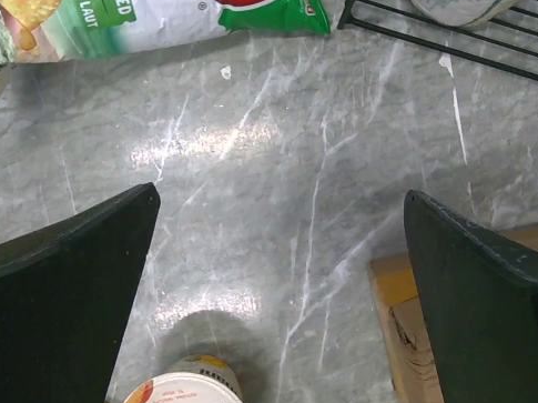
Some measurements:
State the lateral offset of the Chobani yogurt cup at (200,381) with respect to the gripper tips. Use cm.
left 5.7

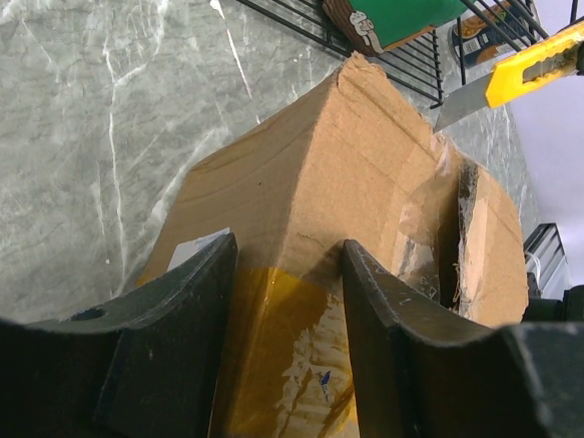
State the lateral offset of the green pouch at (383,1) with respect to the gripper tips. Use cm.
right 7.8

